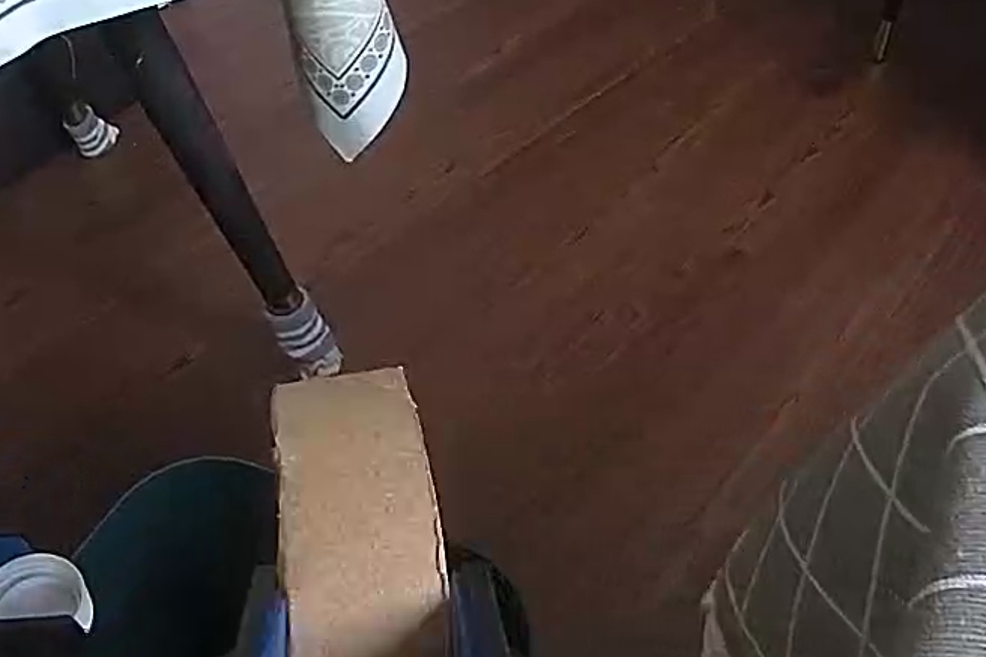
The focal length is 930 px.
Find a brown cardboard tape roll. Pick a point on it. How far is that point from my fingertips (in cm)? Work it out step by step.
Where the fingertips would meet: at (376, 605), depth ≈ 12.9 cm
Brown cardboard tape roll: at (358, 501), depth ≈ 12.2 cm
Ahead = object depth - fingertip depth = 12.2 - 12.9 = -0.7 cm
Right of the fingertips ≈ -0.2 cm
Down from the fingertips ≈ -1.6 cm
Total distance = √(ahead² + right² + down²) = √((-0.7)² + (-0.2)² + (-1.6)²) = 1.8 cm
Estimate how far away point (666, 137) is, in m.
1.051
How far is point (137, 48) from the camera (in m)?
0.609
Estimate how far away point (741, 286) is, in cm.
87.6
